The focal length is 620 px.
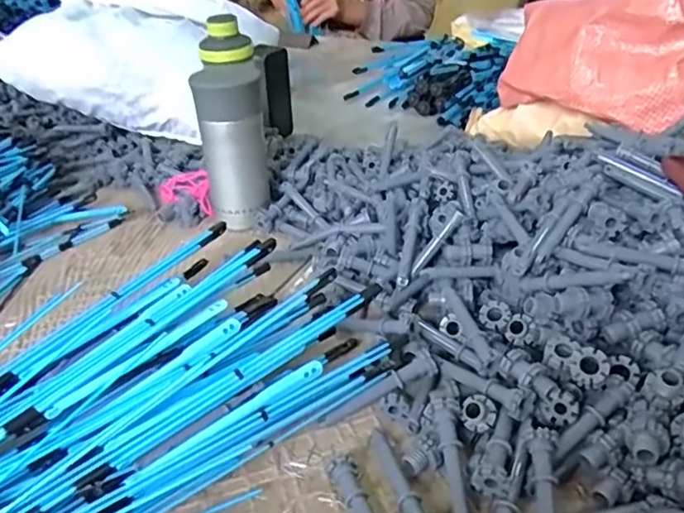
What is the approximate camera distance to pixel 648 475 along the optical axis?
14.70 inches

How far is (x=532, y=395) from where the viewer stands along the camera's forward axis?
16.12 inches

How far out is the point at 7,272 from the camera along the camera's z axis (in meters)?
0.649

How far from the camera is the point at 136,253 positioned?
0.685 metres

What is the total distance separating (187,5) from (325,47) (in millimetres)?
488

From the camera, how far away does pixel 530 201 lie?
1.702 ft

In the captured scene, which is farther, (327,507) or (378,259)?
(378,259)

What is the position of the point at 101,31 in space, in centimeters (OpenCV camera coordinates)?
(-34.3, -32.1, 88.0)

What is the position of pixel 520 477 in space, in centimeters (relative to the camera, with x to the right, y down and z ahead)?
(11.0, 13.6, 38.2)

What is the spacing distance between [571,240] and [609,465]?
176mm

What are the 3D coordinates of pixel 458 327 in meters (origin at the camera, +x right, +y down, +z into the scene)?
(0.091, 0.055, 0.480)

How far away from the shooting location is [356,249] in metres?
0.628

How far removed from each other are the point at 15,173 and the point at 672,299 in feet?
2.369

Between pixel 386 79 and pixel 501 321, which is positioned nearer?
pixel 501 321

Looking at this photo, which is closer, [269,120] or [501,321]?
[501,321]

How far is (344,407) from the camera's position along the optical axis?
0.454 metres

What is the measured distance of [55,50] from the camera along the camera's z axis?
0.974 metres

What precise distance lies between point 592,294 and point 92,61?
76.7 cm

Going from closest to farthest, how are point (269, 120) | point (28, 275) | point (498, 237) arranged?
point (498, 237), point (28, 275), point (269, 120)

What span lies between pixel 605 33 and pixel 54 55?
80.0 centimetres

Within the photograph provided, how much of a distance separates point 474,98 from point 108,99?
54.2 cm

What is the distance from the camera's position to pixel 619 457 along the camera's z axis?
1.250 feet

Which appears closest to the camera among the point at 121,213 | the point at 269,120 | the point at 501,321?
the point at 501,321
